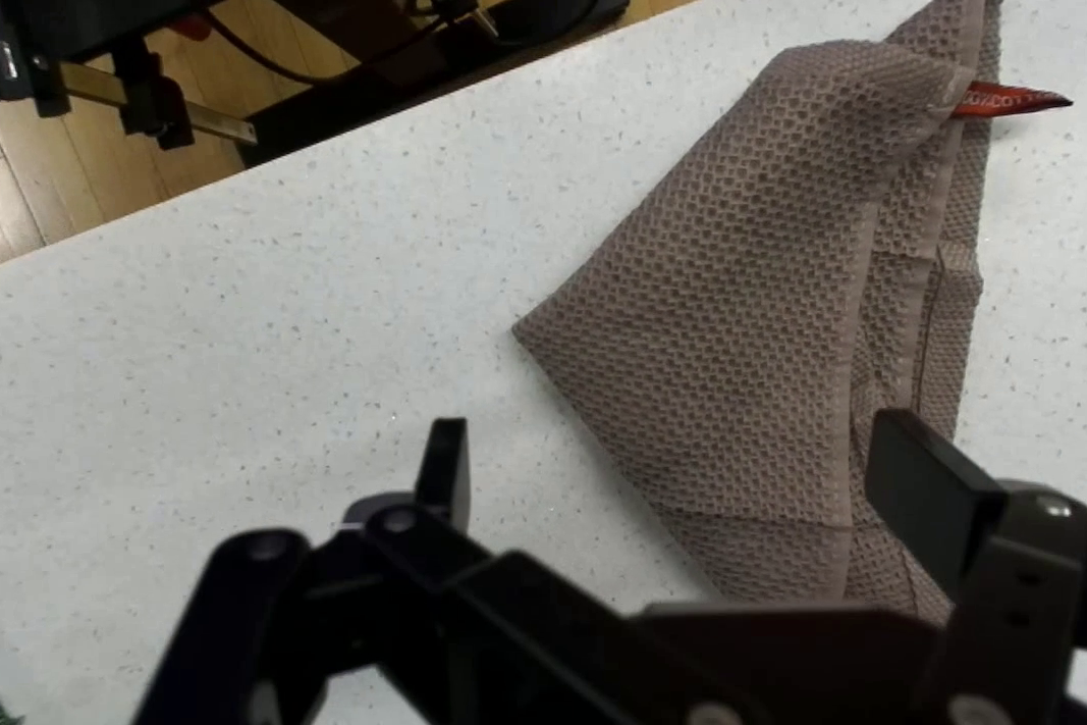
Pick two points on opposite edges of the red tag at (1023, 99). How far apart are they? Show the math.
True size ≈ 4.4 cm
Edge pixels: (962, 99), (1069, 99)
Apparent size = 1069 − 962 = 107 px
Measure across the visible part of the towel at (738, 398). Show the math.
True size ≈ 23.9 cm
Edge pixels: (716, 587), (781, 52)
Apparent size = √((781 − 716)² + (587 − 52)²) = 539 px
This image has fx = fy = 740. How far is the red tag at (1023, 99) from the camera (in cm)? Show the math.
Depth = focal length × true size ÷ apparent size = 740 × 4.4 ÷ 107 = 30.4 cm
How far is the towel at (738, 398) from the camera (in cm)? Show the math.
Depth = focal length × true size ÷ apparent size = 740 × 23.9 ÷ 539 = 32.8 cm
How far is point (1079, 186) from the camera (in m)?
0.32
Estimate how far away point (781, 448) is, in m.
0.34
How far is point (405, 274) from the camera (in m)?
0.34
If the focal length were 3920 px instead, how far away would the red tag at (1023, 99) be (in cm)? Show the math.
Depth = focal length × true size ÷ apparent size = 3920 × 4.4 ÷ 107 = 161.2 cm
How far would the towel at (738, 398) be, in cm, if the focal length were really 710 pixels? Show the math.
Depth = focal length × true size ÷ apparent size = 710 × 23.9 ÷ 539 = 31.5 cm
